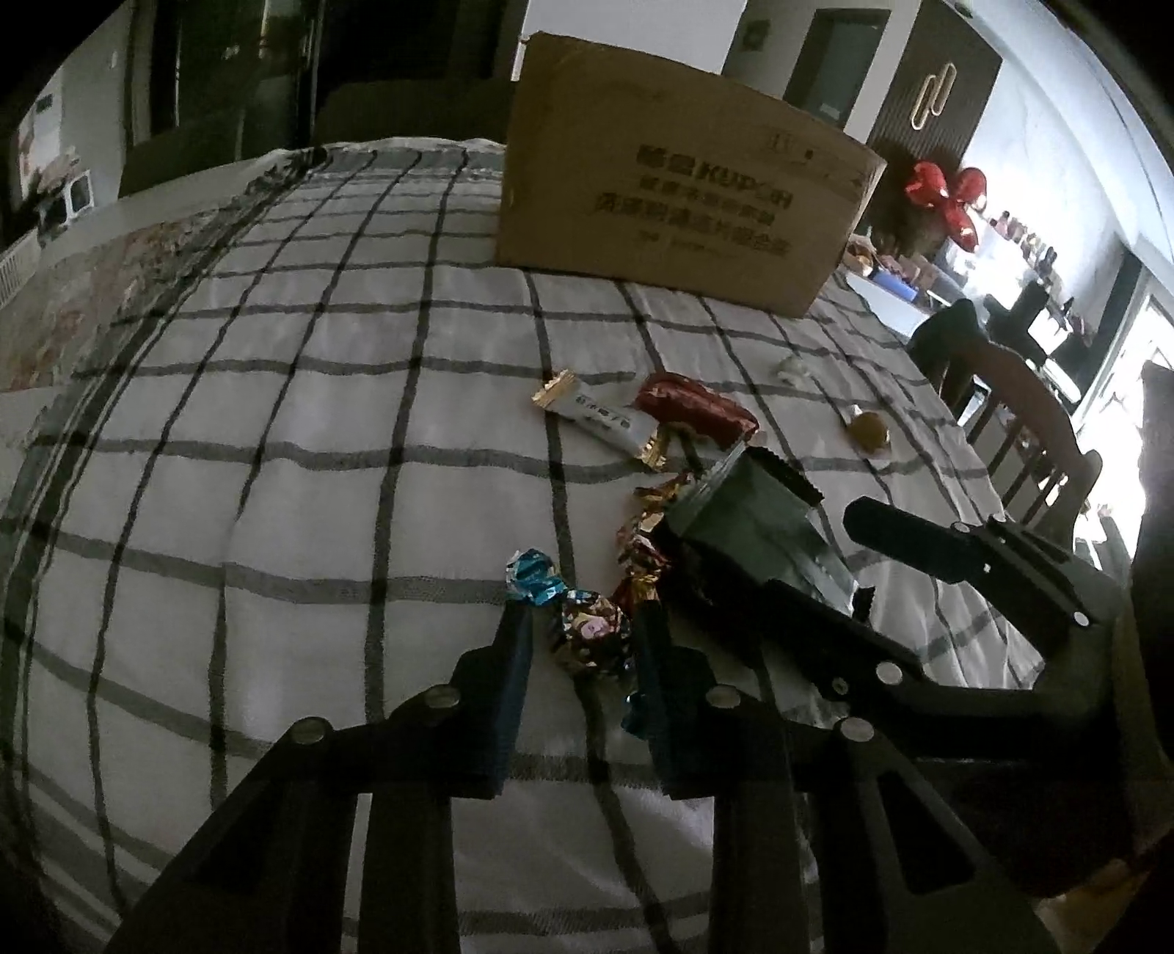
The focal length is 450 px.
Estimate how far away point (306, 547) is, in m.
0.126
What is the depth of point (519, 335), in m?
0.209
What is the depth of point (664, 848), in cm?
9.6
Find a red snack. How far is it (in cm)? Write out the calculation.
Position in the image: (674, 398)
Edge pixels: (641, 386), (753, 433)
Size in pixels = sqrt((753 - 641)^2 + (433 - 386)^2) = 121 px
Actual size ≈ 5.1 cm
Depth = focal length * actual size / size in pixels = 450 * 5.1 / 121 = 19.0 cm
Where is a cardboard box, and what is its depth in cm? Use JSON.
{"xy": [650, 170], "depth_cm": 19.8}
